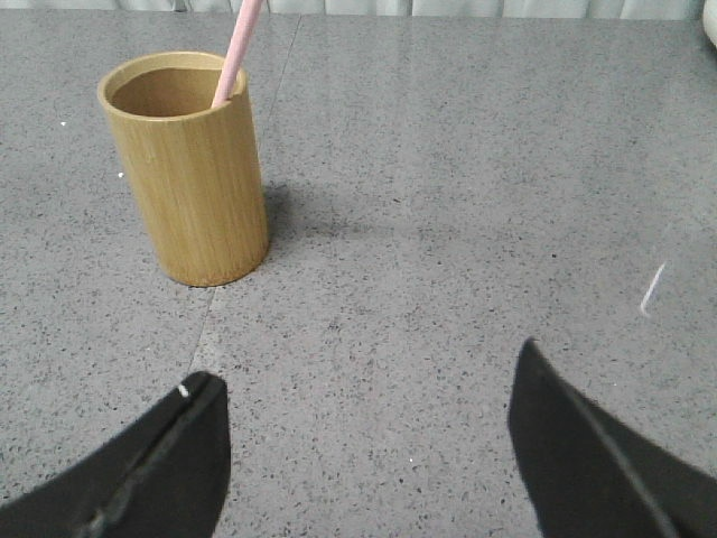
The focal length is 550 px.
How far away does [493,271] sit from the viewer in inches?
15.30

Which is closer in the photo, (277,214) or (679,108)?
(277,214)

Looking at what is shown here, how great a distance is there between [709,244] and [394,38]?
41.0 cm

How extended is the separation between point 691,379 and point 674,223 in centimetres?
14.4

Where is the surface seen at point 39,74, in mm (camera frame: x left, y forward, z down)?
(338, 597, -195)

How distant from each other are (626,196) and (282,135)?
30.0 centimetres

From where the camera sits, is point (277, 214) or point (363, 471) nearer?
point (363, 471)

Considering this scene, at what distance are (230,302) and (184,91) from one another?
0.456 feet

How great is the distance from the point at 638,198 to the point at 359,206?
22.3 cm

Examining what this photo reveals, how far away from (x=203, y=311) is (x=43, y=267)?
128 millimetres

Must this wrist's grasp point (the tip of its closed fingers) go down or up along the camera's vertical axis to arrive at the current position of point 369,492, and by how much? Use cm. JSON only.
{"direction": "down", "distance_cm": 8.8}

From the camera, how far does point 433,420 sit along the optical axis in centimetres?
30.9

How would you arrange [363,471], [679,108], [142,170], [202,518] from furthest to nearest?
[679,108] > [142,170] > [363,471] > [202,518]

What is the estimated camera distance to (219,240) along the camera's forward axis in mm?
352

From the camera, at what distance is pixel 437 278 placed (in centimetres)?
38.5

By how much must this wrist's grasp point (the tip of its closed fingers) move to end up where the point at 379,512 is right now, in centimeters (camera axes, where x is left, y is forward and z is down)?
(-0.9, 15.8, 9.5)

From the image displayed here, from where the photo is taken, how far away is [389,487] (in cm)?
28.4

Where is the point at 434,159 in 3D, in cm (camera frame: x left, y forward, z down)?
(-6.9, 48.5, -8.5)

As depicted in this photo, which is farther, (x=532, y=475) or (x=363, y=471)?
(x=363, y=471)

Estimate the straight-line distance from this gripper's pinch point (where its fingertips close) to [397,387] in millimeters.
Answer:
213

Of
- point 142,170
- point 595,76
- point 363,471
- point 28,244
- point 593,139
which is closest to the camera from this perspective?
point 363,471

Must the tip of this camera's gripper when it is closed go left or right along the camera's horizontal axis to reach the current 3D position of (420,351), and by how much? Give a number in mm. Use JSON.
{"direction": "right", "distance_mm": 38}

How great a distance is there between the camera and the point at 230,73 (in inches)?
11.39

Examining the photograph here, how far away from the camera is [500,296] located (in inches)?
14.67

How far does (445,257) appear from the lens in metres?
0.400

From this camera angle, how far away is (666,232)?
16.38 inches

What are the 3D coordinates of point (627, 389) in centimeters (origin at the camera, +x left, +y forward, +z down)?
(-15.8, 32.2, 7.7)
